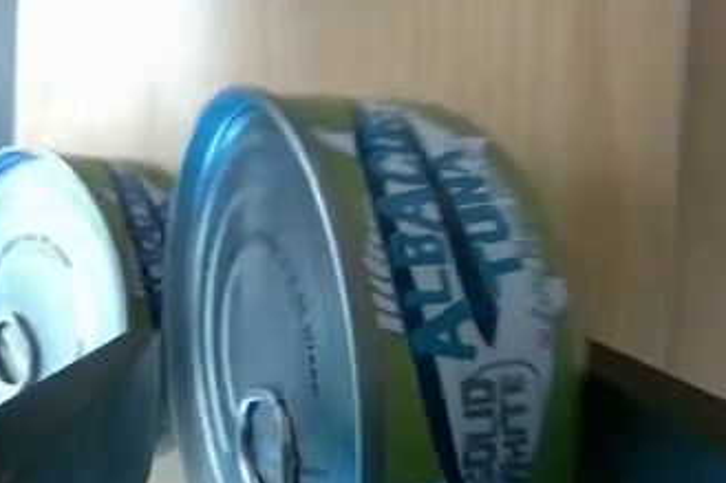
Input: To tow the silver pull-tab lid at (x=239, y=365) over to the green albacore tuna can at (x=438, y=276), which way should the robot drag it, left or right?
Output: right
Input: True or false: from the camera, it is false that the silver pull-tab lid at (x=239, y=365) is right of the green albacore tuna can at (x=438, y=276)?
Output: true
